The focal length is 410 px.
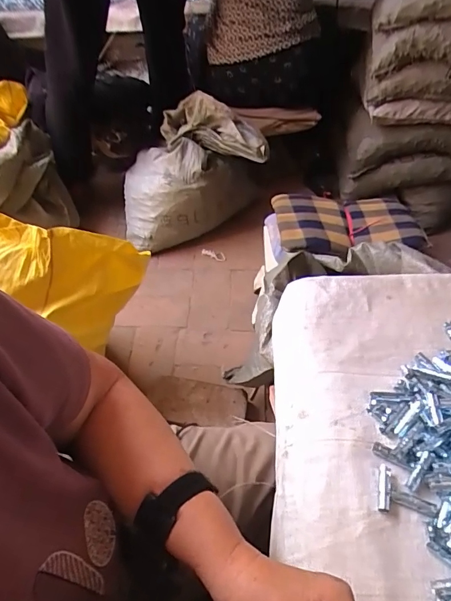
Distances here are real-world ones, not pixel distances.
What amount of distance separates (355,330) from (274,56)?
0.77 metres

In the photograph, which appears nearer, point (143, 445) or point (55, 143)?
point (143, 445)

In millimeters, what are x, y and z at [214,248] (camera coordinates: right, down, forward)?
(-33, -155, 1232)

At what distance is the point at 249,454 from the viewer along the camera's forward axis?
0.53 meters

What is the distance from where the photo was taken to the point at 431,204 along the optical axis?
142.6 centimetres

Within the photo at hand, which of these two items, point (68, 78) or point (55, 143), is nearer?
point (68, 78)

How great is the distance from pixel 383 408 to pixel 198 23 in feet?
3.32

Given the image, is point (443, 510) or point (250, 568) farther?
point (443, 510)

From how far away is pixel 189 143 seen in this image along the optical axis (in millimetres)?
1058

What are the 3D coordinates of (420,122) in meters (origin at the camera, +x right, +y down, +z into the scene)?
(0.598, -0.547, 1.260)

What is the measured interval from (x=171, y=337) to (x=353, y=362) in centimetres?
65.1

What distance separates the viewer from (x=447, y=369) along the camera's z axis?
1.508ft

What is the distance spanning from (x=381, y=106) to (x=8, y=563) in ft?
4.43

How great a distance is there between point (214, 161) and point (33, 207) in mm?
499

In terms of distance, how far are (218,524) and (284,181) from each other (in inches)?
44.46

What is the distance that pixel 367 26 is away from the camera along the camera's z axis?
3.872 ft

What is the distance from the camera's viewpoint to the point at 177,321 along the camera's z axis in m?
1.09

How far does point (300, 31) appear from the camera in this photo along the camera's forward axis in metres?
0.93

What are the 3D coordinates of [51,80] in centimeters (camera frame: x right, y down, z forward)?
(-43.2, -54.6, 101.7)

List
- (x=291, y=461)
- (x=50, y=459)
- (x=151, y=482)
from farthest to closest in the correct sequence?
(x=291, y=461) > (x=151, y=482) > (x=50, y=459)

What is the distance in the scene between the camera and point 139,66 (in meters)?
1.21

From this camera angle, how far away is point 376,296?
0.54 m

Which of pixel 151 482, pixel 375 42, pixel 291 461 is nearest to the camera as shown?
pixel 151 482
